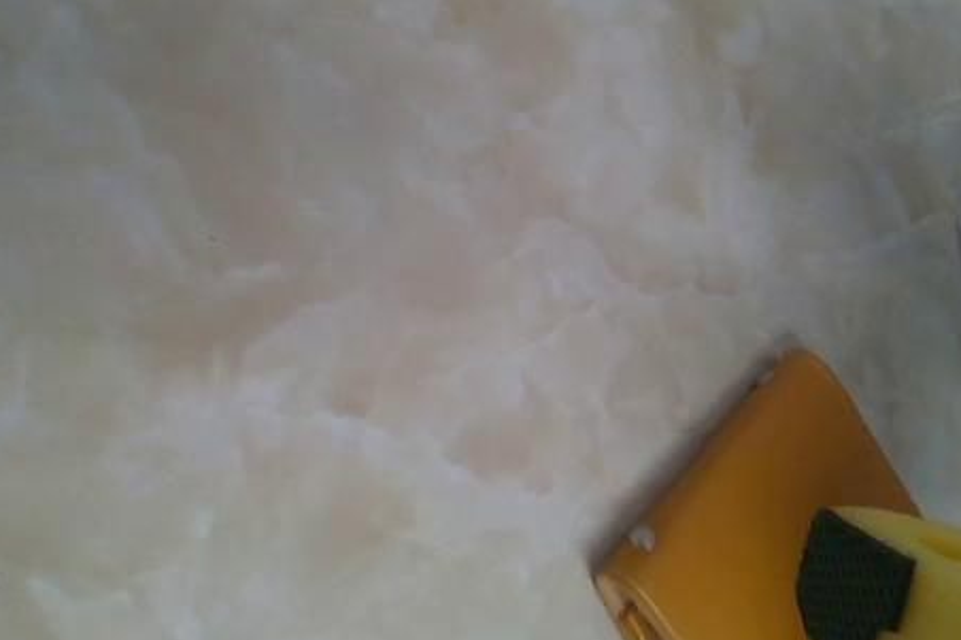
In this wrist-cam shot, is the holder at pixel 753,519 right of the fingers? Yes
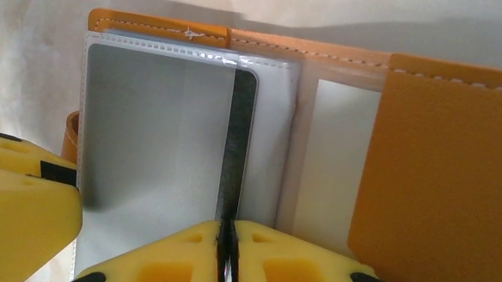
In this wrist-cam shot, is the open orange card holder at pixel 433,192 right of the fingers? Yes
